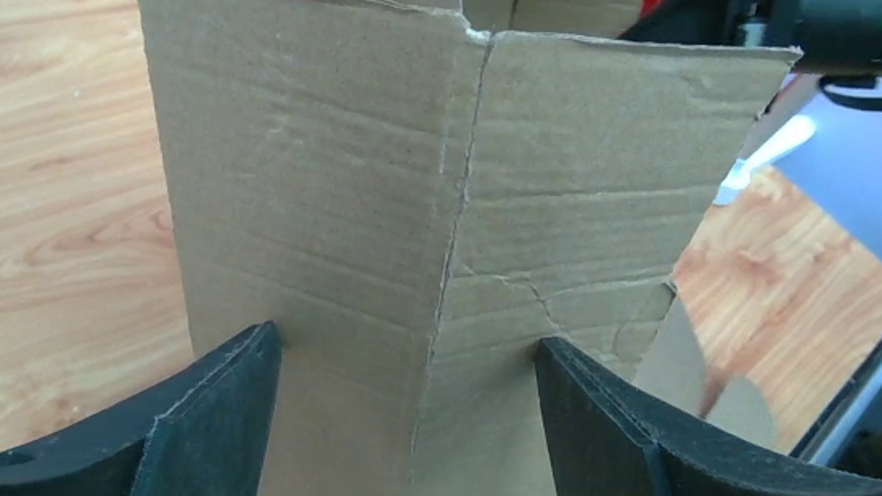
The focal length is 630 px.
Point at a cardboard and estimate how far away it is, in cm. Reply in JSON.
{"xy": [428, 175], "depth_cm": 11.4}
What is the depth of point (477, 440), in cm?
16.1
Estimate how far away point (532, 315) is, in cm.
13.9
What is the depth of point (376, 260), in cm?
12.8
